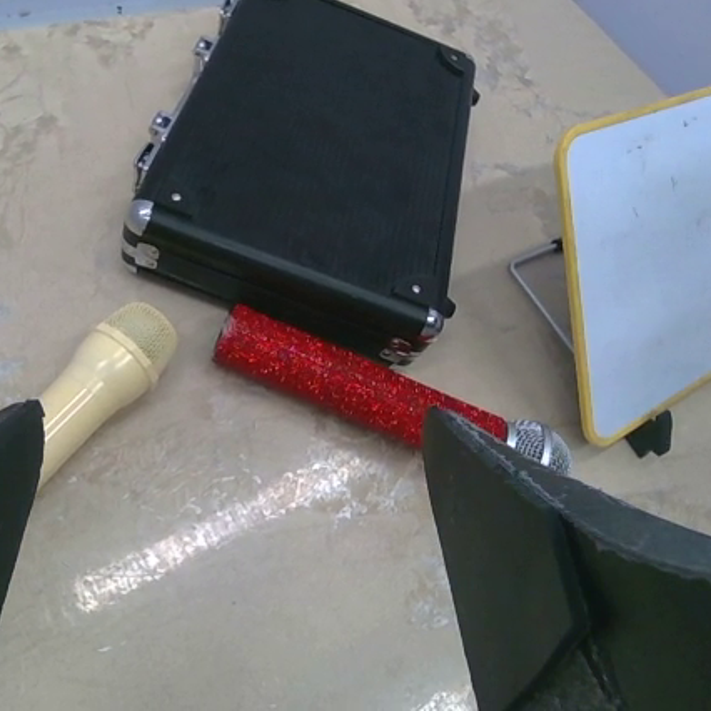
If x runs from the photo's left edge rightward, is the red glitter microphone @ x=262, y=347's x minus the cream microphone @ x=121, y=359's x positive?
Yes
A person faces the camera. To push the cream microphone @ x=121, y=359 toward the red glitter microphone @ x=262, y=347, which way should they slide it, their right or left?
Left
